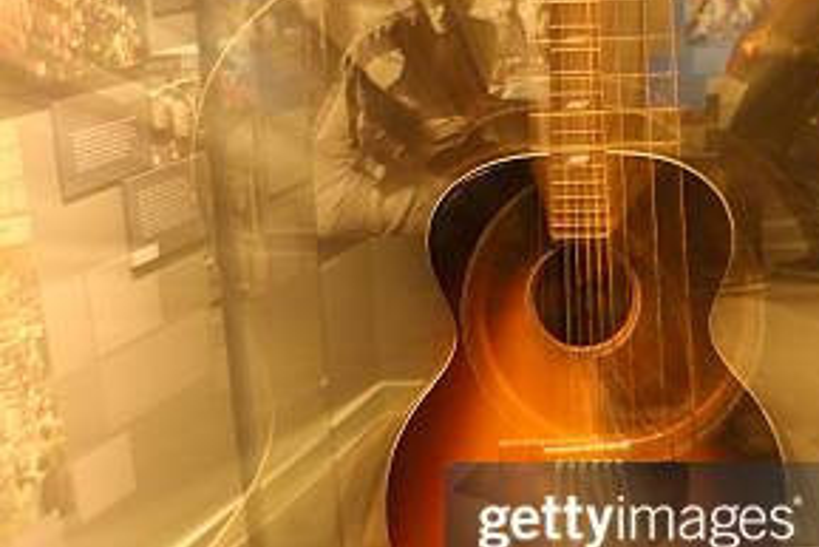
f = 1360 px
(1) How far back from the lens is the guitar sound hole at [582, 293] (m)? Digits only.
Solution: 1.416
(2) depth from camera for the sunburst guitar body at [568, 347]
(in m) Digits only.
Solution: 1.432
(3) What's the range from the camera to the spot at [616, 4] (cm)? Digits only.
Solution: 133.5
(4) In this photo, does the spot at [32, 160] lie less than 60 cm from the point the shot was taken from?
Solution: no
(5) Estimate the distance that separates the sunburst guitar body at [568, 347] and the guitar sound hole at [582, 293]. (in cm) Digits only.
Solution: 6.1
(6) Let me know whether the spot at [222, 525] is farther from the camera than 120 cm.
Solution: yes
